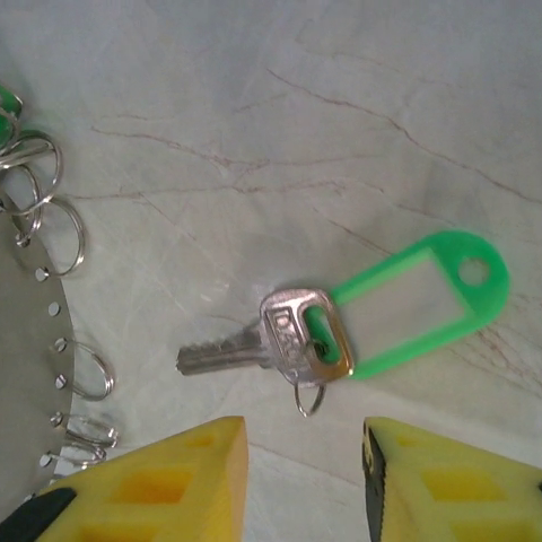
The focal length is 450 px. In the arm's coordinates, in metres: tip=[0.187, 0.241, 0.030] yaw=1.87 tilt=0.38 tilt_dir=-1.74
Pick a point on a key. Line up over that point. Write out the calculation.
Key: at (279, 339)
Going straight down, the gripper lands at: (330, 388)
Gap right in the picture ≈ -0.013 m
Gap up in the picture ≈ 0.011 m
Picture right, in the arm's axes = (cos(yaw), sin(yaw)) = (cos(1.87), sin(1.87)) = (-0.295, 0.956)
Picture up, in the arm's axes = (-sin(yaw), cos(yaw)) = (-0.956, -0.295)
Move = gap right × picture right + gap up × picture up = -0.013 × (-0.295, 0.956) + 0.011 × (-0.956, -0.295) = (-0.007, -0.016) m
New position = tip + move = (0.187, 0.241) + (-0.007, -0.016) = (0.180, 0.225) m
Distance to move = √((-0.007)² + (-0.016)²) = 0.017 m
Already lined up (within 0.02 m)? 0.017 < 0.02, so yes
